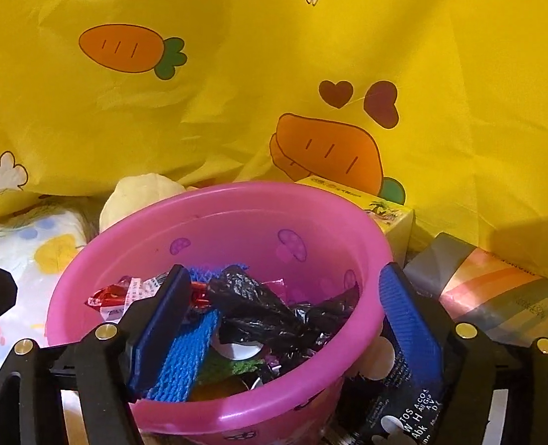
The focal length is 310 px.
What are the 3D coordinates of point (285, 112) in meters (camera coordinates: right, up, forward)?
(0.014, 0.136, 0.363)

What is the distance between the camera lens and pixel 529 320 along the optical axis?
0.173 metres

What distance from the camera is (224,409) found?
10.7cm

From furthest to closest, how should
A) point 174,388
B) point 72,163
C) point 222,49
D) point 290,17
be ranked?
point 222,49, point 72,163, point 290,17, point 174,388

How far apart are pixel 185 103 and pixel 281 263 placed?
310 mm

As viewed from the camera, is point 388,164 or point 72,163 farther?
point 72,163

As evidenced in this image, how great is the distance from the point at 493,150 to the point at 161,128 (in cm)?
46.2

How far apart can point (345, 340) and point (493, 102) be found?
8.61 inches

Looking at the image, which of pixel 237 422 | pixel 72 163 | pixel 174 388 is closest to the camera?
pixel 237 422

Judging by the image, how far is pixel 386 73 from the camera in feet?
0.846

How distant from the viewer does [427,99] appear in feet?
0.795

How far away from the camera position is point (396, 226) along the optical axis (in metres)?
0.296

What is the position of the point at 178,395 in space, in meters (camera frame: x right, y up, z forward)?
(-0.061, -0.111, 0.167)

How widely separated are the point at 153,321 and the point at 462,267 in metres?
0.258

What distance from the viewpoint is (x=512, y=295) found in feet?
0.645

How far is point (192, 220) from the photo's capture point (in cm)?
30.3

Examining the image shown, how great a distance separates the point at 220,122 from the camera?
0.476 meters

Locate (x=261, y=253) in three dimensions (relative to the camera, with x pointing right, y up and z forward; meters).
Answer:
(-0.013, -0.033, 0.321)

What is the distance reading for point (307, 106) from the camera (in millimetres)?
326

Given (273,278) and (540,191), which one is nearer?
(540,191)

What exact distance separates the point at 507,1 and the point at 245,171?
0.452 meters

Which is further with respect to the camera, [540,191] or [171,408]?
[540,191]

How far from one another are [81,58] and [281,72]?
1.016 feet
